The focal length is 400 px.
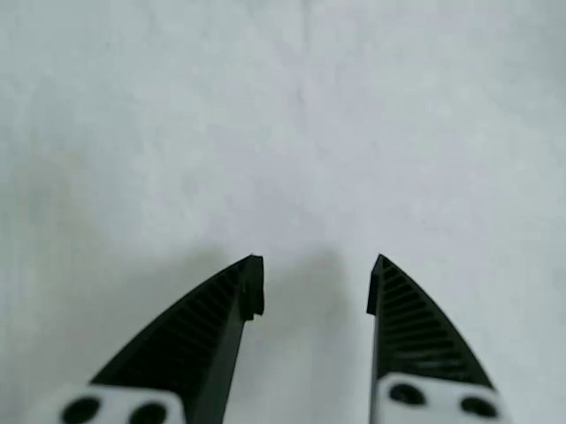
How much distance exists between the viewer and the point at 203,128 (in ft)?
0.501

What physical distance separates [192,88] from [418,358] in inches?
4.88

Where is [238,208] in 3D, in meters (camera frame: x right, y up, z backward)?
(-0.017, 0.001, -0.146)

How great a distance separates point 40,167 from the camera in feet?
0.516

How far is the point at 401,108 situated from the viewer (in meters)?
0.146

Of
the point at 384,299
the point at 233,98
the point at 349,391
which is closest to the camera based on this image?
the point at 384,299

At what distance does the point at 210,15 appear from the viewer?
16.0 cm

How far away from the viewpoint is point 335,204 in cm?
14.3

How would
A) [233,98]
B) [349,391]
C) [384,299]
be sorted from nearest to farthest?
[384,299], [349,391], [233,98]

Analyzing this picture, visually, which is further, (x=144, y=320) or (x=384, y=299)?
(x=144, y=320)

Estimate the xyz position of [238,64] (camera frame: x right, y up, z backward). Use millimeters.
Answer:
(-18, 57, -156)

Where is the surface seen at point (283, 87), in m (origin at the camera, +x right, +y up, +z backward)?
(0.000, 0.047, -0.152)

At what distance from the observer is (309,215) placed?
143mm

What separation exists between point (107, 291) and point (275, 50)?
11.1cm

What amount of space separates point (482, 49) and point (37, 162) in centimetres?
17.4

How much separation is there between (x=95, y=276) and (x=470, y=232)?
0.135 metres

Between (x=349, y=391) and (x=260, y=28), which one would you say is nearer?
(x=349, y=391)

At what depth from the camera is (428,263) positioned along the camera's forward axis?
13.6cm

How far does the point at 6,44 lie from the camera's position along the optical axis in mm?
168

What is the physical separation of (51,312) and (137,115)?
8.1cm

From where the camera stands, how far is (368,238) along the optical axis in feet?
0.459

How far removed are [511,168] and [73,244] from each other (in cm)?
16.1

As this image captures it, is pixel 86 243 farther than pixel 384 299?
Yes
